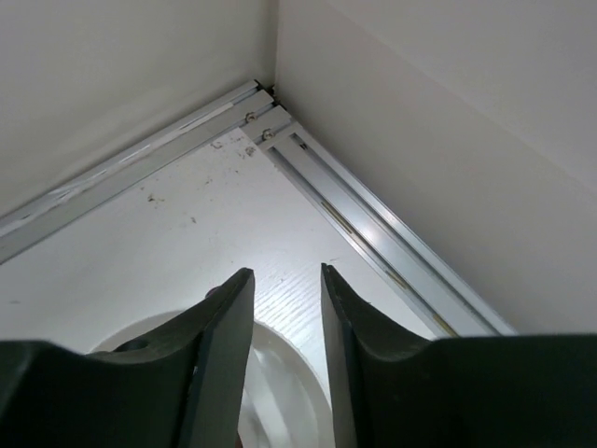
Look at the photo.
> Estimate the distance that separates the spot at pixel (421, 238) and the spot at pixel (75, 267). I need it in mm. Roughly is fine. Leave out the unit.
310
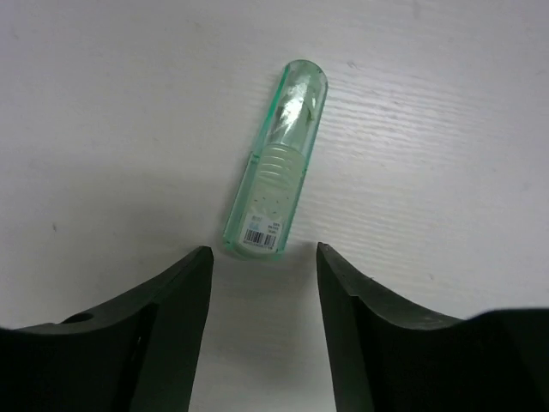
> Estimate the distance that separates the spot at pixel (489, 305) and the spot at pixel (27, 303). I need it in mm. Roughly is fine. Leave out the unit.
218
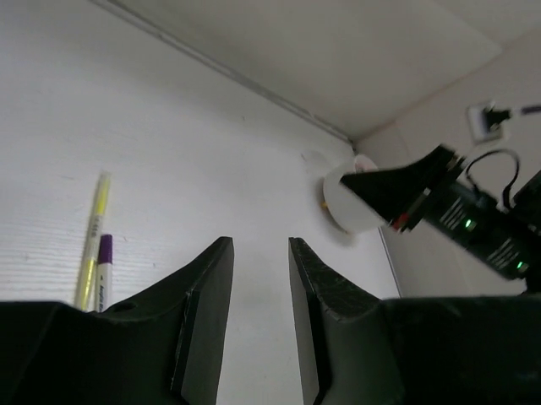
> Estimate the distance that separates the spot at pixel (199, 392) and the spot at pixel (256, 222). I need it in mm. Roughly is fine. Leave out the unit.
422
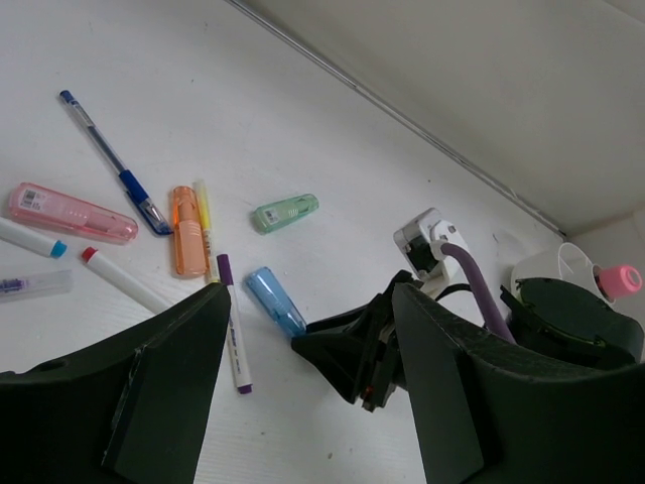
> Estimate the distance that separates the spot at pixel (356, 336) and the spot at pixel (239, 114). I need it in mm. Roughly is fine. Leave out the unit.
282
